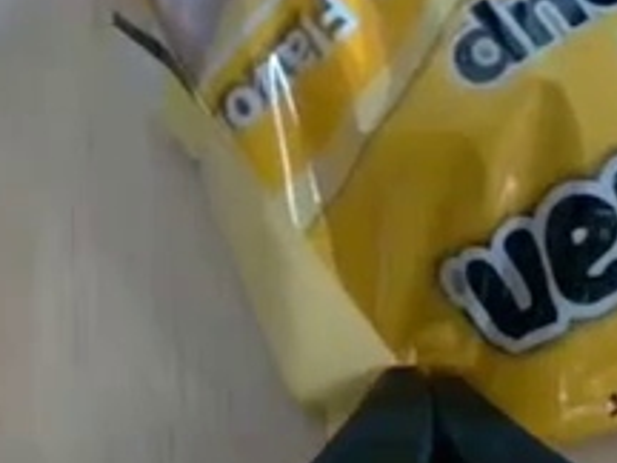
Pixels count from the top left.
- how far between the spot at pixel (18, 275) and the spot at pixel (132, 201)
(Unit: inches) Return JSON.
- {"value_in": 0.7}
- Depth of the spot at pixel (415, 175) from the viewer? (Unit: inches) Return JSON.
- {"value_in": 3.8}
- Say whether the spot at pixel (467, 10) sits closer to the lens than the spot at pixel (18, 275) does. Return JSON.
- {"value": true}
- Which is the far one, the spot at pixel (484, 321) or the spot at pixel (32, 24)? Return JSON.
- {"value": "spot at pixel (32, 24)"}
